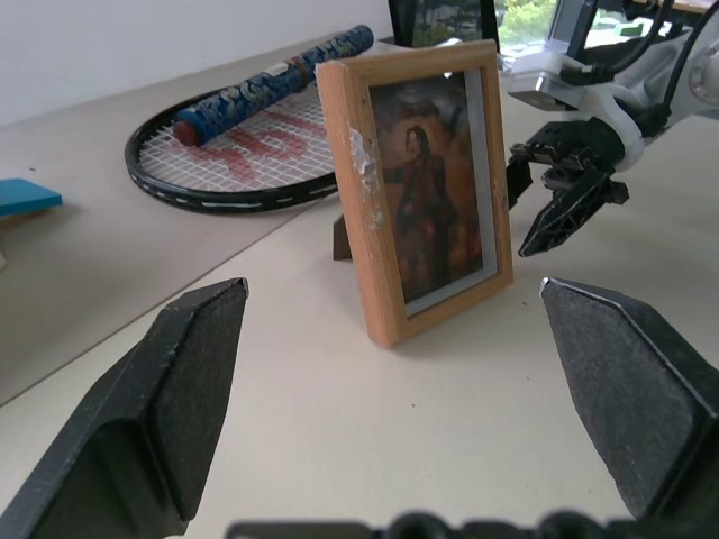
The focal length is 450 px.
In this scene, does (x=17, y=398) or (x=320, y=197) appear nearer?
(x=17, y=398)

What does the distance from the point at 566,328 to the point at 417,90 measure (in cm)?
17.0

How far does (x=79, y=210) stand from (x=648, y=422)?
15.91 inches

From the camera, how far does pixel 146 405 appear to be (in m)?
0.059

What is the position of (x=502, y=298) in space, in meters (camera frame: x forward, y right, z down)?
(0.287, 0.093, 0.018)

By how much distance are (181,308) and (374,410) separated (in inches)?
6.45

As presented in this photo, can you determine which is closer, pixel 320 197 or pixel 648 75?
pixel 648 75

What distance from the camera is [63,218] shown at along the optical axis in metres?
0.347

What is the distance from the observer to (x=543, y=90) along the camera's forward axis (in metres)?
0.261

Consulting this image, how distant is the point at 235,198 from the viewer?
0.344 metres

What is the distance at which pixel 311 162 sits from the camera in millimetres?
399

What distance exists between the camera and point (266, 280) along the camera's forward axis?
29.5 cm

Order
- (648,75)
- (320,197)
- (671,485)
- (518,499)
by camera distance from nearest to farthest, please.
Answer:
(671,485)
(518,499)
(648,75)
(320,197)

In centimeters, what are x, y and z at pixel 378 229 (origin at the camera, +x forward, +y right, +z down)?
(22.8, 1.0, -2.1)

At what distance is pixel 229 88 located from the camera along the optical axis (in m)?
0.438

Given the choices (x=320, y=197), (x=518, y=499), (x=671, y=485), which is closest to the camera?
(x=671, y=485)

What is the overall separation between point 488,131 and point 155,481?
0.793ft

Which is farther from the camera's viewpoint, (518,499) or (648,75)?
(648,75)

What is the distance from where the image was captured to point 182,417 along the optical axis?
0.067 metres

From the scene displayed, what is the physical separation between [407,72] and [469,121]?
0.161 feet

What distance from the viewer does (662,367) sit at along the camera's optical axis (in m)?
0.066

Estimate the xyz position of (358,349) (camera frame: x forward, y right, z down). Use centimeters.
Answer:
(25.0, 0.0, 4.4)

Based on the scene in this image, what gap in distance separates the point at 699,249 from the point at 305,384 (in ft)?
1.007
